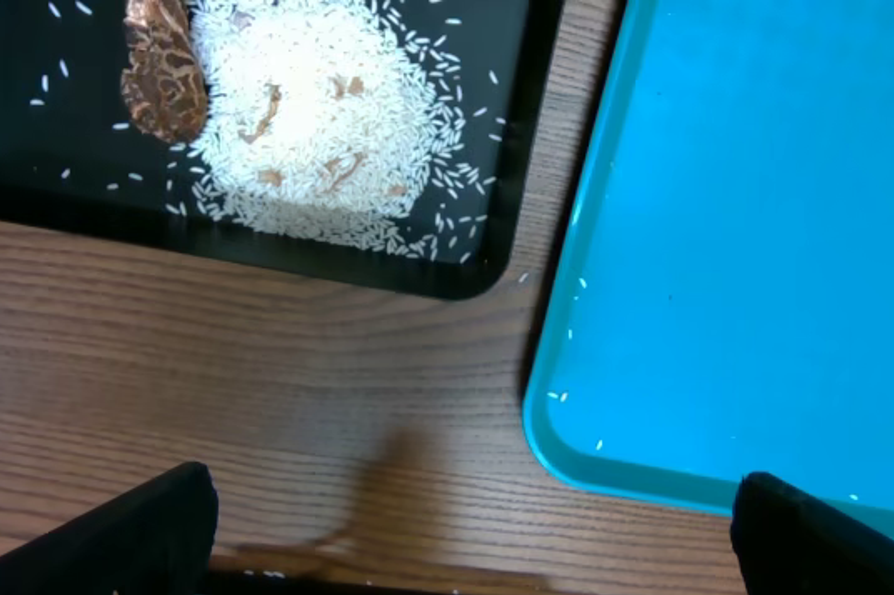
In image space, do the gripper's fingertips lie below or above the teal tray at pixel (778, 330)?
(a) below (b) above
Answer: (a)
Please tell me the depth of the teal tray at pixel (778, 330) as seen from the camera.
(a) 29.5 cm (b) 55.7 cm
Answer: (a)
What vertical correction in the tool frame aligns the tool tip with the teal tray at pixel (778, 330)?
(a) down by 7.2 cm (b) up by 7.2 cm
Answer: (a)
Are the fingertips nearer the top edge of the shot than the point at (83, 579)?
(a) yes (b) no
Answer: (a)
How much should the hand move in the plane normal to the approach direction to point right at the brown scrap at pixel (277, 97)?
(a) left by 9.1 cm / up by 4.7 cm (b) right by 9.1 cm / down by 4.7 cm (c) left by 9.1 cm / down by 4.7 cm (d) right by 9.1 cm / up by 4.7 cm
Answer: (a)
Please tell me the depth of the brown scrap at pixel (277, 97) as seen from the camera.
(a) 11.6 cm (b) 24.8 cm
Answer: (b)
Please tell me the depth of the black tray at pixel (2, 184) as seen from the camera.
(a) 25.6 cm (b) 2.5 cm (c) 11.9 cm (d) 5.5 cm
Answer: (a)
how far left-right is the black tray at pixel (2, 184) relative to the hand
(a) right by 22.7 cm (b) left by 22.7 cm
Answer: (b)
